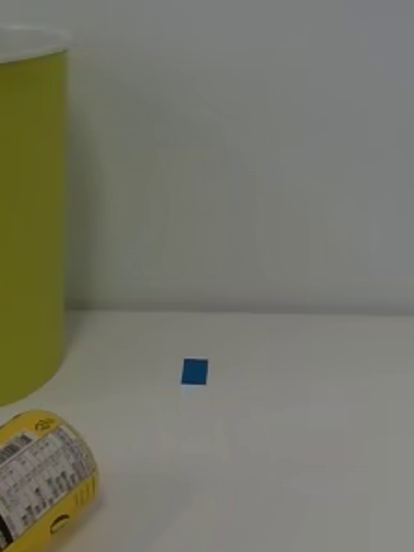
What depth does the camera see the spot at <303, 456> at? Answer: 46.3cm.
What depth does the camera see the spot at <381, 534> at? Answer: 39.9cm.
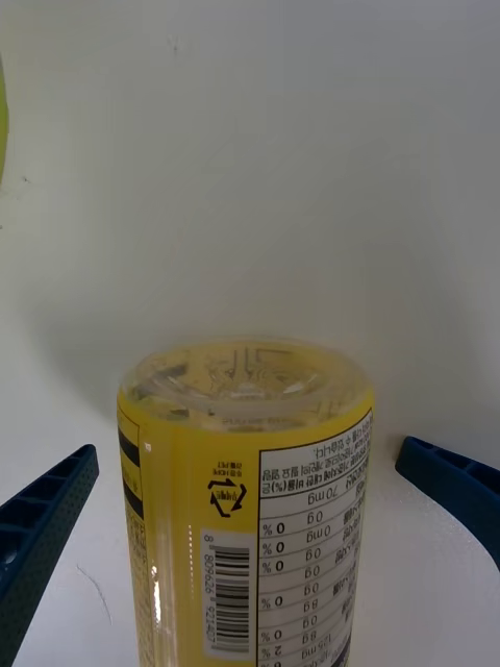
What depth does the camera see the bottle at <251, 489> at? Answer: 7.6cm.
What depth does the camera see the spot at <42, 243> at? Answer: 15.0cm.
